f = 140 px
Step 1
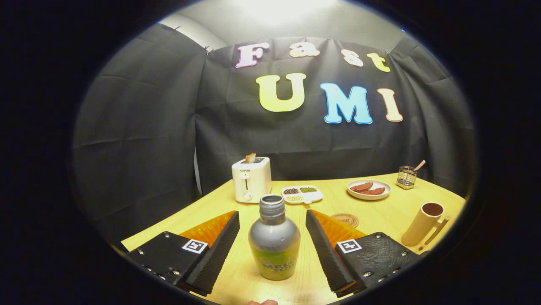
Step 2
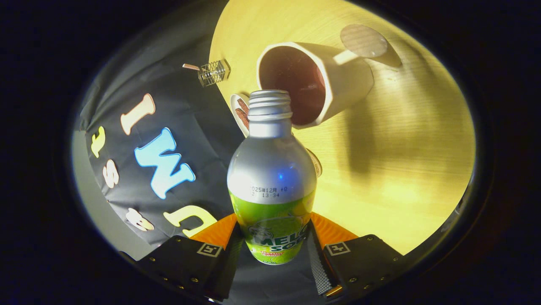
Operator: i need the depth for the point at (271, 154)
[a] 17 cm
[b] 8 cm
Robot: b
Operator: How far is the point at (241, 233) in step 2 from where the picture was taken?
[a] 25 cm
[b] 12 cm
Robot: b
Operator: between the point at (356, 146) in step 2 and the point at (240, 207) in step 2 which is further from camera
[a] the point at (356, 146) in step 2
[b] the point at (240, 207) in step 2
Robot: a
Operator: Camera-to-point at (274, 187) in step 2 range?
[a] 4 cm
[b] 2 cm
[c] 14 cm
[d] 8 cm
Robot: d
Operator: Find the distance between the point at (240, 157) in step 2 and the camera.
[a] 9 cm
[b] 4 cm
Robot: a
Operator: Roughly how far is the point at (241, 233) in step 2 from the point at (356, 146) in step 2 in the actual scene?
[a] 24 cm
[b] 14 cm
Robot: a
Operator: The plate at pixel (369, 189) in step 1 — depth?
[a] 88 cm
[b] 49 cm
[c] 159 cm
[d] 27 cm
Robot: b
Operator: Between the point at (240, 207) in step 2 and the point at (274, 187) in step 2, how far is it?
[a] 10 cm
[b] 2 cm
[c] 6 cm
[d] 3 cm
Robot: d
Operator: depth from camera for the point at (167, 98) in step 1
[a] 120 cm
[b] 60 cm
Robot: b
